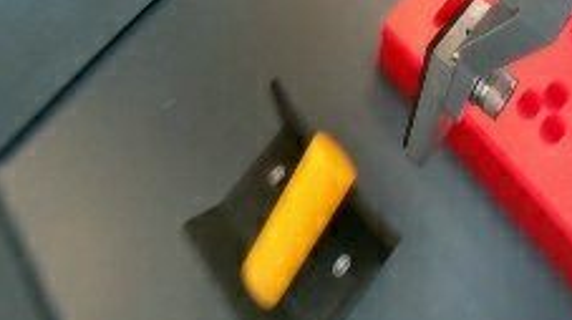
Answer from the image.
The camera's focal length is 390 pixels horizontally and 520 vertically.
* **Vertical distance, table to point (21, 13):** 46 millimetres.
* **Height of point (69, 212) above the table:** 0 millimetres.
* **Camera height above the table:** 326 millimetres.
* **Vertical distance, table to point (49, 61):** 21 millimetres.
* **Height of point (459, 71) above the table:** 225 millimetres.
